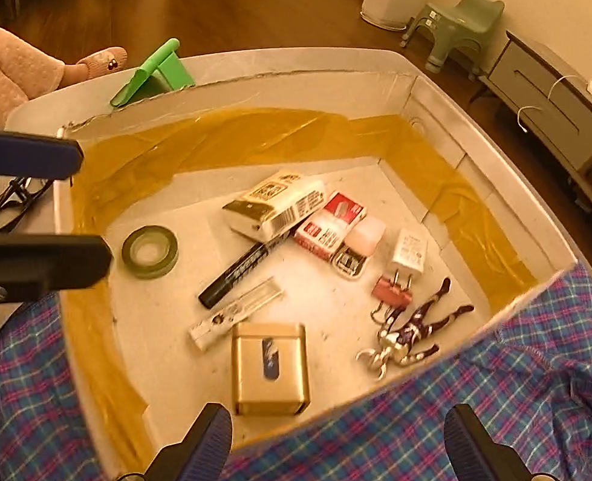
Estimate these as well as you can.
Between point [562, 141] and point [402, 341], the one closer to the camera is point [402, 341].
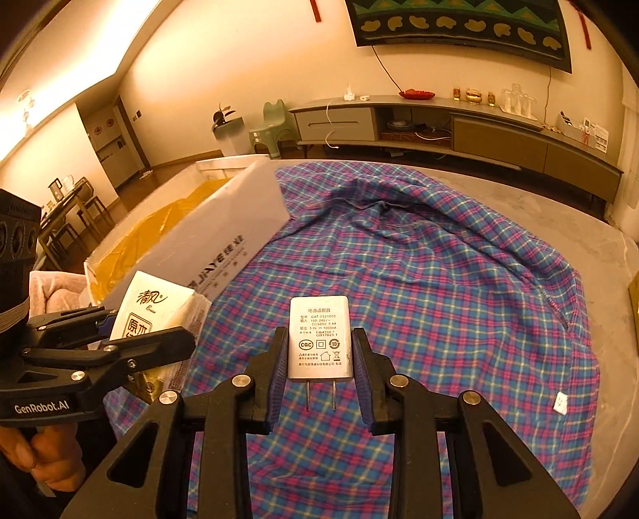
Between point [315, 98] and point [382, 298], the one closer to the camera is point [382, 298].
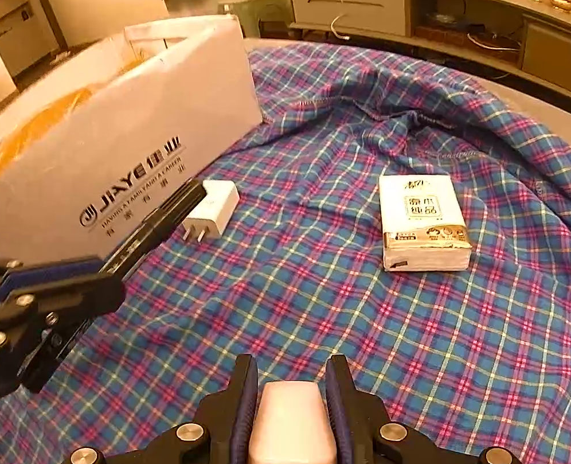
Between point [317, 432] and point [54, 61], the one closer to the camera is point [317, 432].
